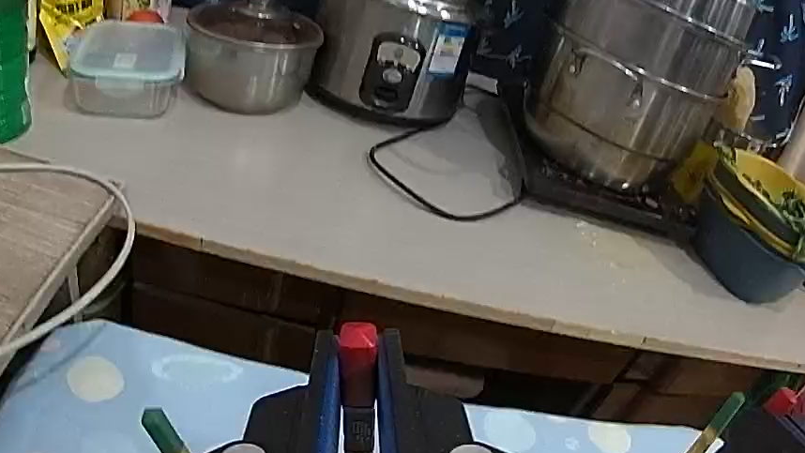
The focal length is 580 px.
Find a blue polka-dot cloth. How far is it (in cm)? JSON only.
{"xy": [66, 423], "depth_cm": 36.7}
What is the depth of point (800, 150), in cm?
87.5
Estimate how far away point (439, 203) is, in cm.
68.1
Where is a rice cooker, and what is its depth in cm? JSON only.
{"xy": [400, 12], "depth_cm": 71.5}
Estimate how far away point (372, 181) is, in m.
0.69
